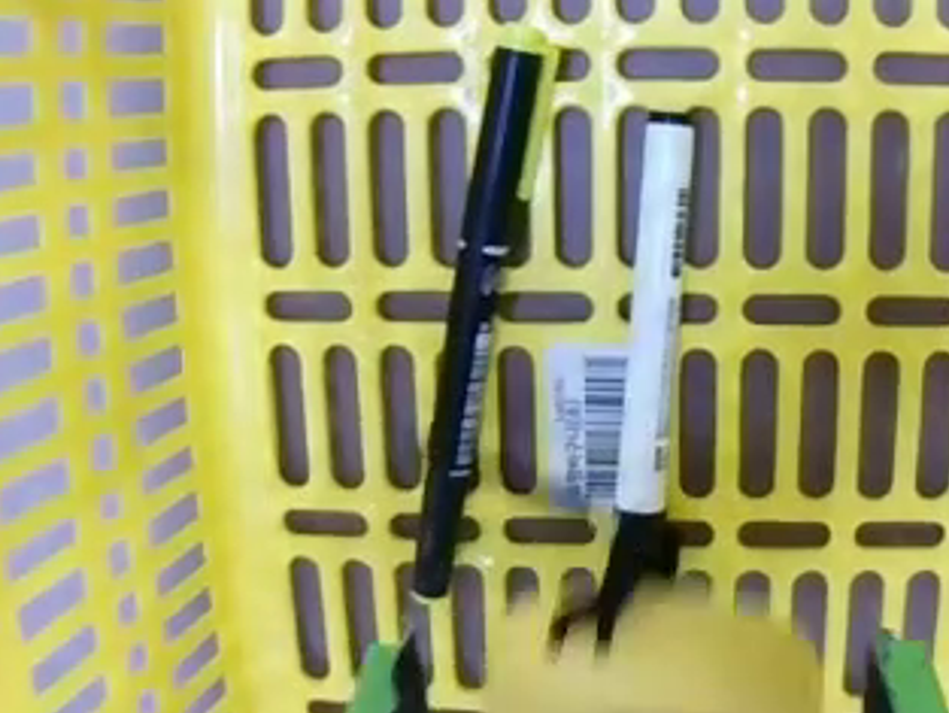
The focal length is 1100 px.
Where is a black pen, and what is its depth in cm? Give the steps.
Pixel: (474, 329)
Endpoints: (428, 599), (523, 52)
Apparent size = √((523 − 428)² + (599 − 52)²) = 555 px
Real size ≈ 12.6 cm
Depth = focal length × real size ÷ apparent size = 1100 × 12.6 ÷ 555 = 25.0 cm
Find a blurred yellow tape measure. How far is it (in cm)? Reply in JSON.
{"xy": [656, 705], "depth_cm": 21.4}
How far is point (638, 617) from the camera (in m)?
0.236
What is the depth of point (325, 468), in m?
0.255
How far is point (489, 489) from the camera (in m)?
0.254
